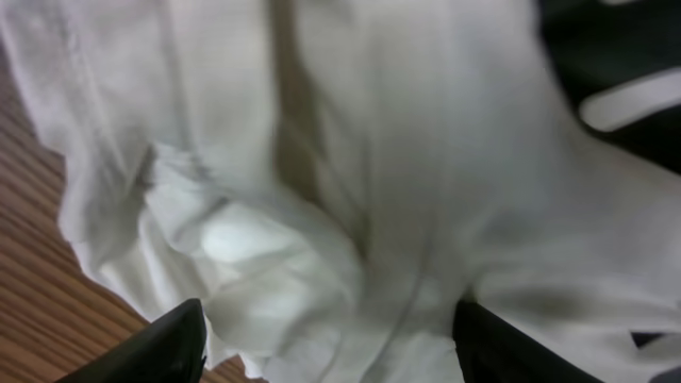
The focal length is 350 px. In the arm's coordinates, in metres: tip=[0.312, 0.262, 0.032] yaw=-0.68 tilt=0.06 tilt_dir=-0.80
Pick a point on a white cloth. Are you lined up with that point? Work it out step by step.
White cloth: pixel (351, 192)
Going straight down, the gripper lands at: (333, 279)
Gap right in the image ≈ 0.005 m
Gap up in the image ≈ 0.027 m
Image right, in the arm's axes = (cos(yaw), sin(yaw)) = (cos(-0.68), sin(-0.68)) = (0.778, -0.629)
Image up, in the arm's axes = (-sin(yaw), cos(yaw)) = (0.629, 0.778)
Move = gap right × image right + gap up × image up = 0.005 × (0.778, -0.629) + 0.027 × (0.629, 0.778) = (0.021, 0.018) m
Target = tip + move = (0.312, 0.262) + (0.021, 0.018) = (0.333, 0.280) m
Length of the move = √(0.021² + 0.018²) = 0.028 m
Lined up (within 0.02 m)? 0.028 ≥ 0.02, so no
